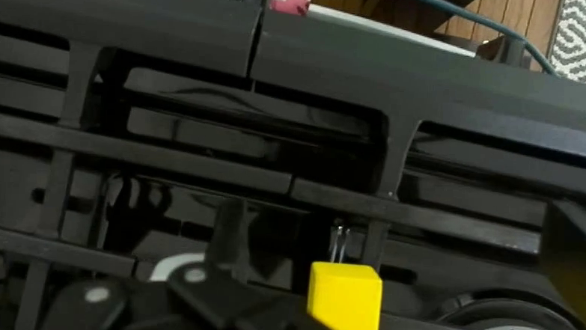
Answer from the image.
In camera coordinates, the spot at pixel column 174, row 90 has a depth of 27.9 cm.
Looking through the camera, the spot at pixel column 85, row 19 is about 24.6 cm away.
The segment joining the spot at pixel column 574, row 2 and the spot at pixel column 85, row 19 has a length of 126.7 cm.
The camera is separated from the spot at pixel column 428, row 69 by 24.8 cm.
In camera coordinates, the spot at pixel column 522, row 298 has a depth of 30.3 cm.
The distance from the camera to the spot at pixel column 398, row 59 is 24.8 cm.
The spot at pixel column 574, row 2 is at a depth of 123.7 cm.
From the viewpoint of this photo, the spot at pixel column 480, row 165 is 27.7 cm away.
